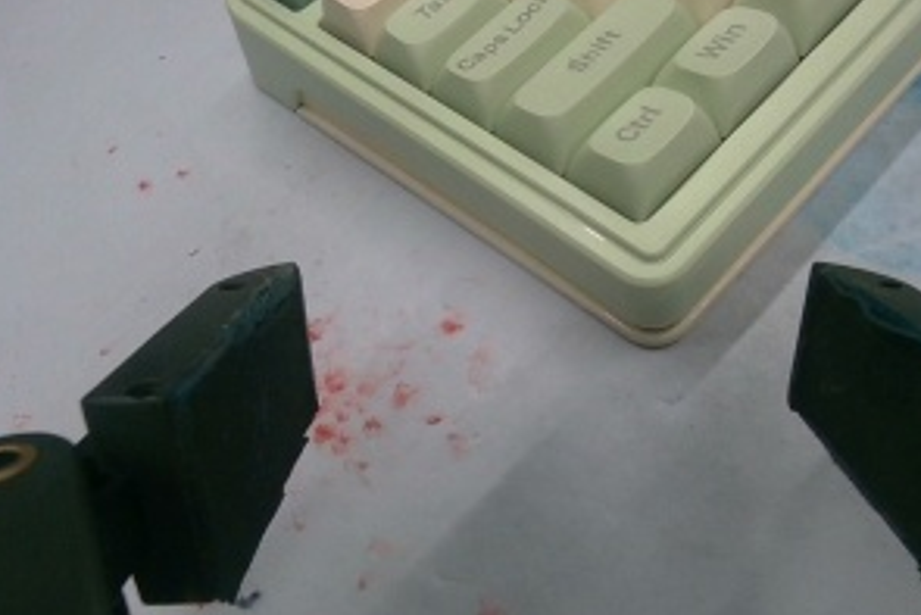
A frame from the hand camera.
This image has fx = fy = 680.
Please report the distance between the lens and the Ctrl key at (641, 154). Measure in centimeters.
Approximately 11 cm.
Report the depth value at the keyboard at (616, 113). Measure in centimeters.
Approximately 12 cm.
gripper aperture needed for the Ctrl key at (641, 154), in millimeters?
Approximately 22 mm.
